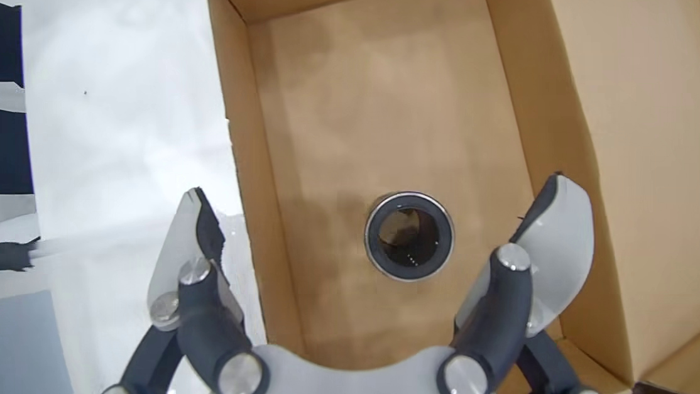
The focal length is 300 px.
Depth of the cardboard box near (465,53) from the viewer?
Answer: The cardboard box near (465,53) sits about 24.1cm away.
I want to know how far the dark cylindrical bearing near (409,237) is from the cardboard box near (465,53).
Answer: roughly 15.6cm
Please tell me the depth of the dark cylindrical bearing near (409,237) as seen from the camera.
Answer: The camera is 23.3cm from the dark cylindrical bearing near (409,237).
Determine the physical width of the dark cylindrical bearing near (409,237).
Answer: roughly 5.0cm
